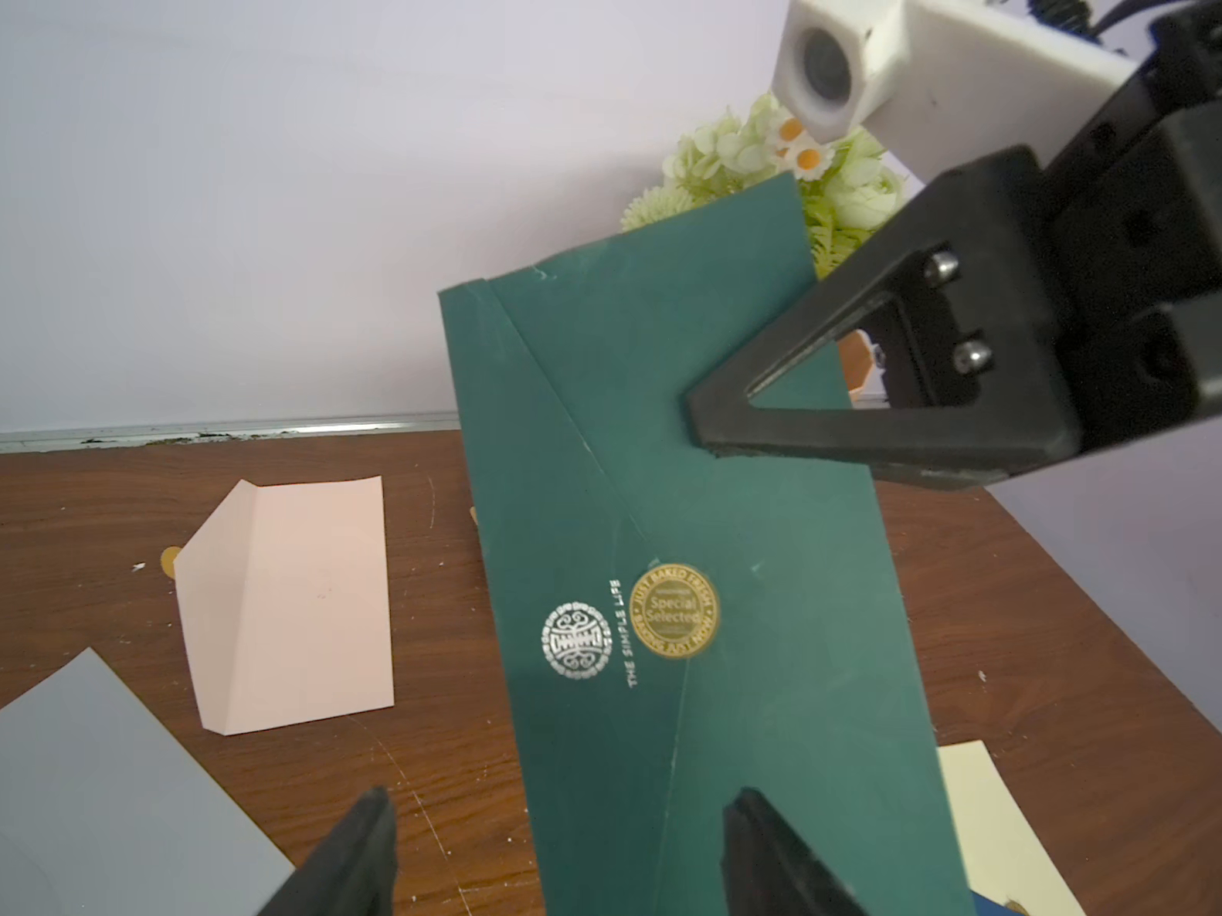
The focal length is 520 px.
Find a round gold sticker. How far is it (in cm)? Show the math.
Pixel: (673, 611)
Edges: (629, 611), (720, 611)
Size in pixels = 720 - 629 = 91 px
Actual size ≈ 2.6 cm
Distance = focal length × actual size / size in pixels = 520 × 2.6 / 91 = 14.9 cm
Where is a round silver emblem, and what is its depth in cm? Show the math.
Pixel: (576, 639)
Edges: (541, 640), (612, 640)
Size in pixels = 612 - 541 = 71 px
Actual size ≈ 2.1 cm
Distance = focal length × actual size / size in pixels = 520 × 2.1 / 71 = 15.4 cm
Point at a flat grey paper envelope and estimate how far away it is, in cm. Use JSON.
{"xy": [38, 802], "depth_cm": 31.2}
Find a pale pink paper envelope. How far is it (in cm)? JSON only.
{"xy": [294, 601], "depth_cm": 41.4}
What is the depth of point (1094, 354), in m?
0.104
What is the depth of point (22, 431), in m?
0.473
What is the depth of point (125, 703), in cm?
35.1
